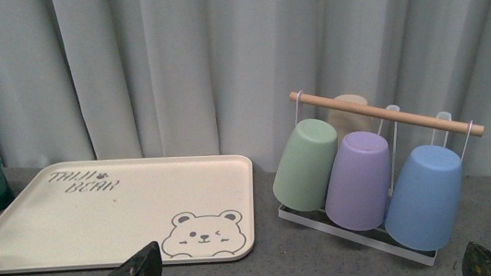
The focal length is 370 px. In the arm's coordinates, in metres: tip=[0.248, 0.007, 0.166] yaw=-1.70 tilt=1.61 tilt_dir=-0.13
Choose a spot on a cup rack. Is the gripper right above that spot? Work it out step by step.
Cup rack: pixel (387, 114)
Where the gripper would land: below the picture
Offset right in the picture ≈ 0.138 m
Offset up in the picture ≈ 0.385 m
Picture right, in the arm's axes = (cos(yaw), sin(yaw)) = (cos(-1.70), sin(-1.70)) = (-0.129, -0.992)
Picture up, in the arm's axes = (-sin(yaw), cos(yaw)) = (0.992, -0.129)
Move = offset right × picture right + offset up × picture up = 0.138 × (-0.129, -0.992) + 0.385 × (0.992, -0.129) = (0.364, -0.187) m
New position = tip + move = (0.248, 0.007) + (0.364, -0.187) = (0.612, -0.180) m
Length of the move = √(0.364² + (-0.187)²) = 0.409 m
Lined up (within 0.02 m)? 0.409 ≥ 0.02, so no
